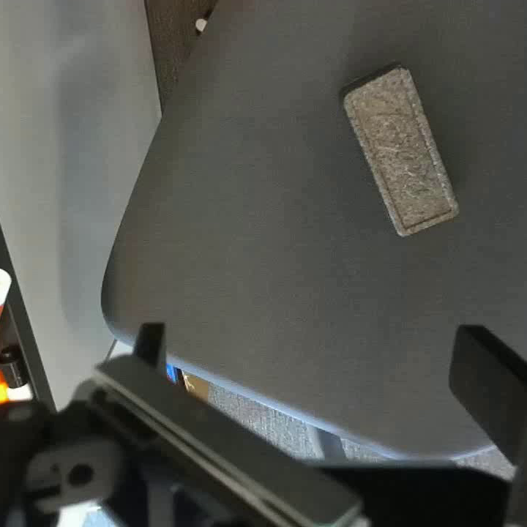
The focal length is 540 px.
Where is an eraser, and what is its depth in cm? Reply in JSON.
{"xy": [401, 150], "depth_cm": 43.3}
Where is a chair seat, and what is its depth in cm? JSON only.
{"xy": [266, 219], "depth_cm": 48.3}
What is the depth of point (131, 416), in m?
0.102
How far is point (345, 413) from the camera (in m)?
0.550
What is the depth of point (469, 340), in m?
0.154
